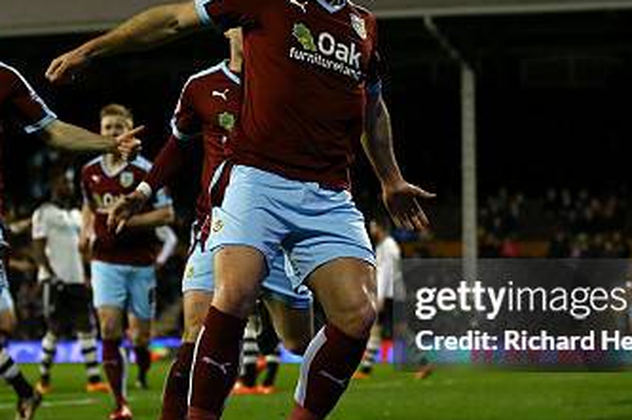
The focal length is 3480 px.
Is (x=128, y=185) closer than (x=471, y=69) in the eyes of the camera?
Yes

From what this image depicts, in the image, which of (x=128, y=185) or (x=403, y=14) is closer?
(x=128, y=185)

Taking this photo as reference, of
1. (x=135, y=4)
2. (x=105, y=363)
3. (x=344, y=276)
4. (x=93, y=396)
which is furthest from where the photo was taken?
(x=135, y=4)

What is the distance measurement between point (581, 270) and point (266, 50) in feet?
131

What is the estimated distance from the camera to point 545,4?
53.8m

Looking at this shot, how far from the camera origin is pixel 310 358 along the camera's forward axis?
1425cm

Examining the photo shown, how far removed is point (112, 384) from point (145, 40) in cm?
1344

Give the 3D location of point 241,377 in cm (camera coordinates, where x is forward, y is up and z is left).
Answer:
(3563, -171, 76)

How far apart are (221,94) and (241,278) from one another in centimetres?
553

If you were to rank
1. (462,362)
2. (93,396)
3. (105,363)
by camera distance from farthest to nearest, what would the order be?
(462,362) > (93,396) > (105,363)

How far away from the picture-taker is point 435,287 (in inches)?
2138

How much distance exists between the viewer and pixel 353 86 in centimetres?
1380

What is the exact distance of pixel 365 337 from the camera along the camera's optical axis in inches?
547

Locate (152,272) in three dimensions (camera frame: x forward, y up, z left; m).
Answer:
(27.96, -0.50, 1.31)

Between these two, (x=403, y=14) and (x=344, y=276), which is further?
(x=403, y=14)

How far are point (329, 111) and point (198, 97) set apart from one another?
5.38 meters

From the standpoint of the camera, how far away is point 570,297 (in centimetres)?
4507

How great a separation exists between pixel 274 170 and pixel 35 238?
868 inches

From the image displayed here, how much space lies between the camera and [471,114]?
54.2 metres

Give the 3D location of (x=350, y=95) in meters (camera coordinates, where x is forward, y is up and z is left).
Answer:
(13.78, 0.45, -0.14)

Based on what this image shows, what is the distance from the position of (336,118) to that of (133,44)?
965mm

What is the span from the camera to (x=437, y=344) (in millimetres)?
47496

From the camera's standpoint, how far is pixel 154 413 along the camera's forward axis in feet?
93.7
